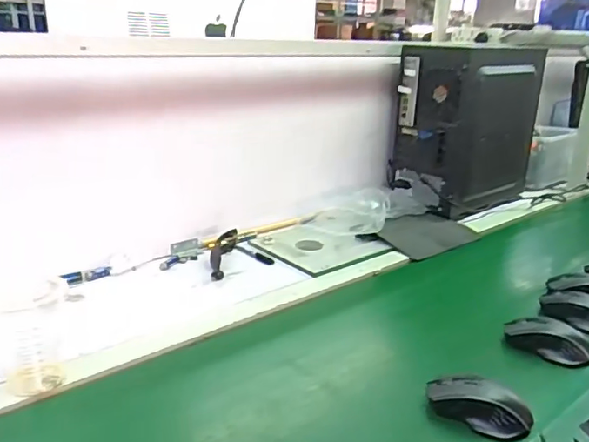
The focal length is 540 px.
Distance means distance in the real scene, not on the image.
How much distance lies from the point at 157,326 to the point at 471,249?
678mm

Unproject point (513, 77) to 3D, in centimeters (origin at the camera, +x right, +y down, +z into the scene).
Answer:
(50.5, -33.1, 123.1)

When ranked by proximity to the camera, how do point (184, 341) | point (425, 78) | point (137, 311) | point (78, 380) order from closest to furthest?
point (78, 380) → point (184, 341) → point (137, 311) → point (425, 78)

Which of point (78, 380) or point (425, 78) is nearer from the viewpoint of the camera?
point (78, 380)

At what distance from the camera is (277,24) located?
1363 millimetres

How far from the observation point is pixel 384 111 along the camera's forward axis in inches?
51.08

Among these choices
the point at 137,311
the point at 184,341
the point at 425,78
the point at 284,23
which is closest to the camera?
the point at 184,341

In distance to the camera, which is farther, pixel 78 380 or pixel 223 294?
pixel 223 294

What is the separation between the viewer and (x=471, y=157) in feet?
4.151

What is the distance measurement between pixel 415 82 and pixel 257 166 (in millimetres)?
428

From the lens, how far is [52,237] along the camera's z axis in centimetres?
91.4

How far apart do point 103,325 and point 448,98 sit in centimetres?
85.9

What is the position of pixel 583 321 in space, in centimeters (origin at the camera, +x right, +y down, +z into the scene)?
(45.0, 15.7, 83.3)

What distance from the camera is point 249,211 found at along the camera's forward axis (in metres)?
1.141

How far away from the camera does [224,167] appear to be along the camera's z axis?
3.586ft

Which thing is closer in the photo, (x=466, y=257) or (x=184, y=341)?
(x=184, y=341)

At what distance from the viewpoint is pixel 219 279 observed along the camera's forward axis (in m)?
0.942

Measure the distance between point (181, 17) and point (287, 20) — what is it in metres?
0.346

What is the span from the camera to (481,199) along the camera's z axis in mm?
1340

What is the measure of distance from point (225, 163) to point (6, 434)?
63.2 cm

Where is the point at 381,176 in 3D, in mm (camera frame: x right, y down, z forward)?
(215, -111, 1321)

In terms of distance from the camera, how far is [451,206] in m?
1.296

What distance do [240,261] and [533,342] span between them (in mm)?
521
